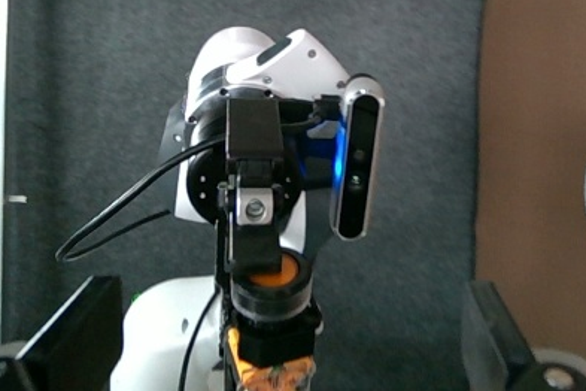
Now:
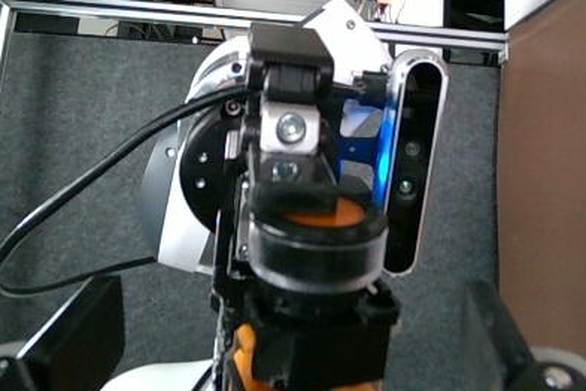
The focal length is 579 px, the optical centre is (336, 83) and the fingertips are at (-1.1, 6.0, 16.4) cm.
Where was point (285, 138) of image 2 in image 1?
[252, 213]
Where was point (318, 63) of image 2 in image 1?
[271, 156]
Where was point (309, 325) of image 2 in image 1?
[267, 334]
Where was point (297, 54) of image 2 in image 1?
[257, 150]
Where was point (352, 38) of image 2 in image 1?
[313, 65]
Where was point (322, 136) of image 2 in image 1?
[277, 203]
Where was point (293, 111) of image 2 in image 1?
[256, 196]
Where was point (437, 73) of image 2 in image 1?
[375, 103]
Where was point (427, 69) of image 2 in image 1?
[367, 100]
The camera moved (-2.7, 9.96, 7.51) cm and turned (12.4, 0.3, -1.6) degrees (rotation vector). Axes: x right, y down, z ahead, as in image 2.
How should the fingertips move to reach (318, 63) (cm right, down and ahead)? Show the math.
In image 1: (271, 156)
Lens distortion: small
With the camera's turn undone = (271, 156) rotated by (-12.4, -0.3, 1.6) degrees = (260, 287)
Disparity in y = 287 - 63 = 224 px
Pixels from centre = 287 - 83 = 204 px
Depth = (focal length * move down - pixels from centre * move ahead) / disparity = (579 * 9.96 - 204 * 7.51) / 224 = (5766.84 - 1532.04) / 224 = 4234.8 / 224 = 18.9 cm
Right of the camera = (x - centre x) * depth / focal length = (318 - 336) * 18.9 / 579 = -0.6 cm
Down from the camera = (y - centre y) * depth / focal length = (63 - 83) * 18.9 / 579 = -0.7 cm
From the fingertips = (right, down, depth) - fingertips = (-0.6, -0.7, 18.9) - (-1.1, 6.0, 16.4) = (0.5, -6.7, 2.5) cm
Is that point where the fingertips would close? no
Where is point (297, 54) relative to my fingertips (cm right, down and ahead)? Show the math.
In image 1: (257, 150)
Lens distortion: small
With the camera's turn undone = (257, 150) rotated by (-12.4, -0.3, 1.6) degrees = (246, 280)
Disparity in y = 280 - 54 = 226 px
Pixels from centre = 280 - 83 = 197 px
Depth = (focal length * move down - pixels from centre * move ahead) / disparity = (579 * 9.96 - 197 * 7.51) / 226 = (5766.84 - 1479.47) / 226 = 4287.37 / 226 = 19.0 cm
Right of the camera = (x - centre x) * depth / focal length = (297 - 336) * 19.0 / 579 = -1.3 cm
Down from the camera = (y - centre y) * depth / focal length = (54 - 83) * 19.0 / 579 = -1.0 cm
From the fingertips = (right, down, depth) - fingertips = (-1.3, -1.0, 19.0) - (-1.1, 6.0, 16.4) = (-0.2, -7.0, 2.6) cm
Is that point where the fingertips would close? no
